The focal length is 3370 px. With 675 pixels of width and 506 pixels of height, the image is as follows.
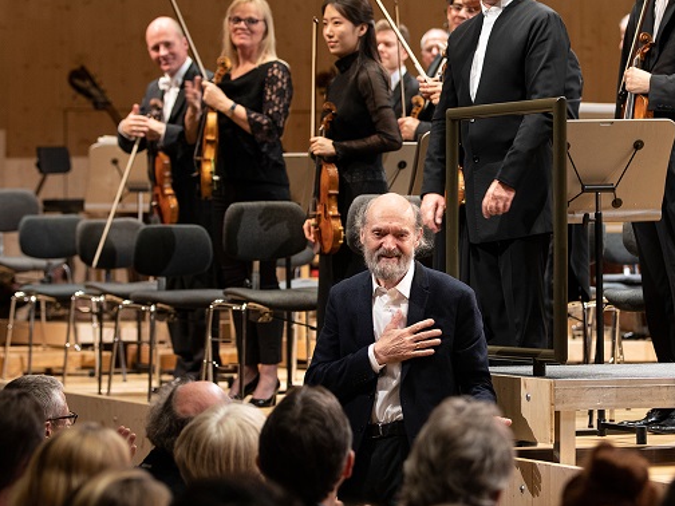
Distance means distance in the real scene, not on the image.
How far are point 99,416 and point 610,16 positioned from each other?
12442 millimetres

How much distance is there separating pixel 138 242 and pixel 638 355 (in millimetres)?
4233

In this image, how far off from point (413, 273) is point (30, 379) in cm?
168

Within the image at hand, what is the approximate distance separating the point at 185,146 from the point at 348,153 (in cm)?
238

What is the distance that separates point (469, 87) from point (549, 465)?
5.49 feet

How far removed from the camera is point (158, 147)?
1611cm

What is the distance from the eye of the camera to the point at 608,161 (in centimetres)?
1156

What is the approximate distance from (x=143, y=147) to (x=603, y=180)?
20.3ft

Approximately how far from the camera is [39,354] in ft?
66.4

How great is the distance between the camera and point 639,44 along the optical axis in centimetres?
1259

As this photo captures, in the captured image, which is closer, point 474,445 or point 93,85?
point 474,445

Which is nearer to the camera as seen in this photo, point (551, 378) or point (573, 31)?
point (551, 378)

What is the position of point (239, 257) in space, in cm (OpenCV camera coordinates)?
(-42, 2, 1427)

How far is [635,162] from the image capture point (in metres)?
11.6

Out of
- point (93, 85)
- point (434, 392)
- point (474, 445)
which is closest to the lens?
point (474, 445)

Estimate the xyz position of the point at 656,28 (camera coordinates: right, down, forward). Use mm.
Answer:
(1179, -829, 12416)

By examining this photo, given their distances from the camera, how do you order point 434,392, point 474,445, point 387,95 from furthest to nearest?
point 387,95 > point 434,392 > point 474,445

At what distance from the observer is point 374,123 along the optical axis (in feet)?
45.3

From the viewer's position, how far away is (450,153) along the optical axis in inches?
439

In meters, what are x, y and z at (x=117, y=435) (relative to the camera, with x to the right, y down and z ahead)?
(-0.41, 0.34, 6.28)

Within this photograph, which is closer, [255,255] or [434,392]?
[434,392]

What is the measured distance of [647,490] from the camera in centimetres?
543

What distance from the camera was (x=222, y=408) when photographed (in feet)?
23.8
